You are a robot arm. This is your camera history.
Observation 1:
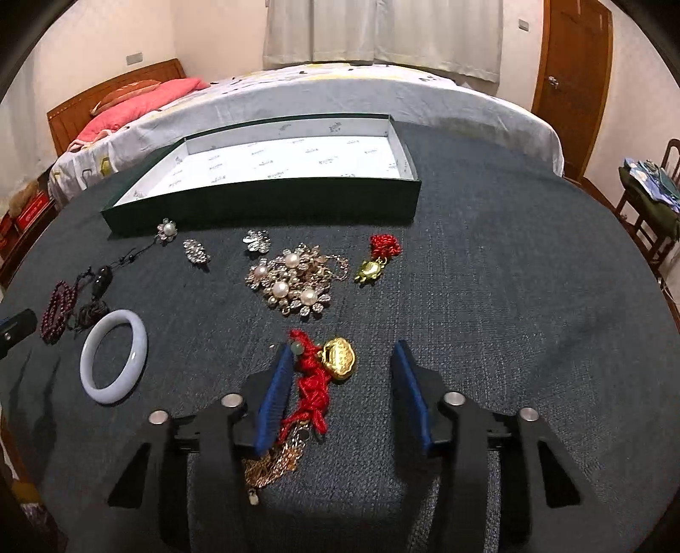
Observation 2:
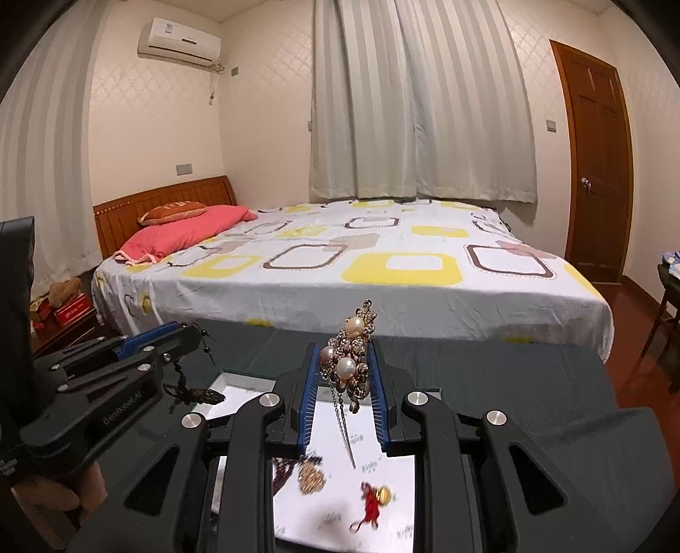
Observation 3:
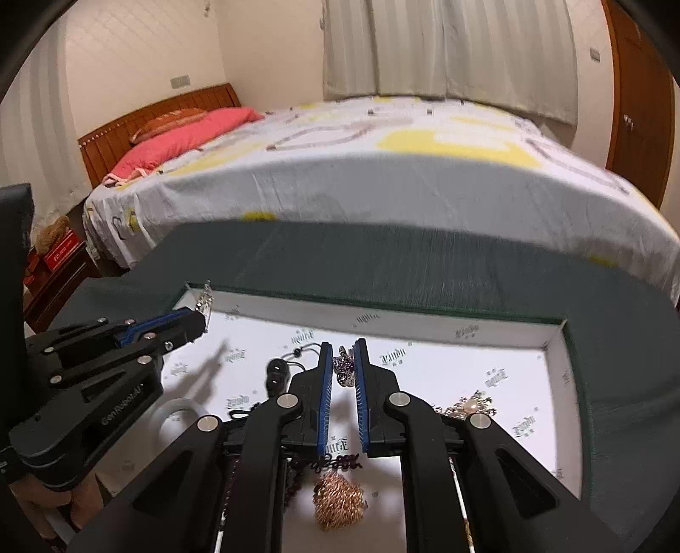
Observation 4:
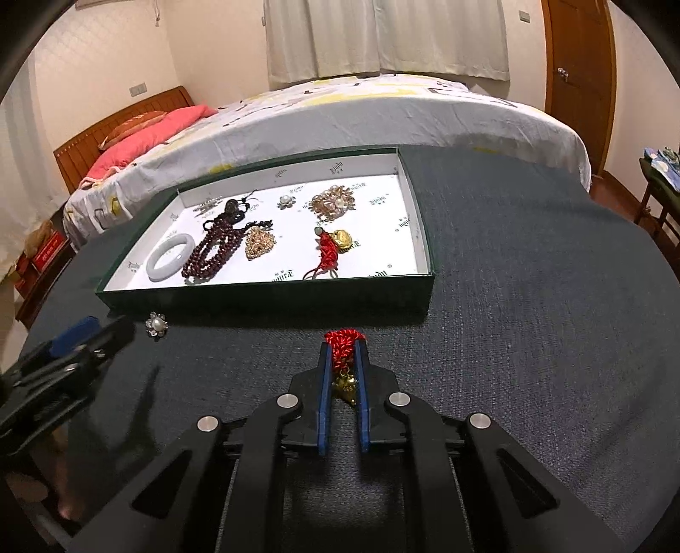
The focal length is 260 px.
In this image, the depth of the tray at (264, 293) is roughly 15.5cm.
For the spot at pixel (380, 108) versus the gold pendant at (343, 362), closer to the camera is the gold pendant at (343, 362).
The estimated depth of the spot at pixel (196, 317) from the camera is 18.6cm.
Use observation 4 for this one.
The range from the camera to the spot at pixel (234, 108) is 113.8cm.
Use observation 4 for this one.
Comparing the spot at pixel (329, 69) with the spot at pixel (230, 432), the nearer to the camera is the spot at pixel (230, 432).
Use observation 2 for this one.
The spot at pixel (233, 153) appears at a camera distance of 198.5cm.
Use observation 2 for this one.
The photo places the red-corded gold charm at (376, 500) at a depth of 19.2cm.
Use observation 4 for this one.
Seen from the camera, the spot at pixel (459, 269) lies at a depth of 18.2cm.
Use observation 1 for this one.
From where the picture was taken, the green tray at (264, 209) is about 19.3cm away.
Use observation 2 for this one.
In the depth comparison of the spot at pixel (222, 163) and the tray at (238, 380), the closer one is the tray at (238, 380).
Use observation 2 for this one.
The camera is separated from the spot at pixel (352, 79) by 140.0cm.
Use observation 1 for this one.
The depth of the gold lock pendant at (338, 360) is 11.9cm.
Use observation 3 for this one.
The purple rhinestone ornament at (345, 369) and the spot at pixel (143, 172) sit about 112.1cm from each other.
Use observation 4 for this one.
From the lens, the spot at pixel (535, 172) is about 30.2cm away.
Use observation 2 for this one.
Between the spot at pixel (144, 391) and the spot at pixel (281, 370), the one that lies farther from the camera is the spot at pixel (281, 370).
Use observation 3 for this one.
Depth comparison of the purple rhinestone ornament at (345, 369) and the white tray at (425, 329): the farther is the white tray.
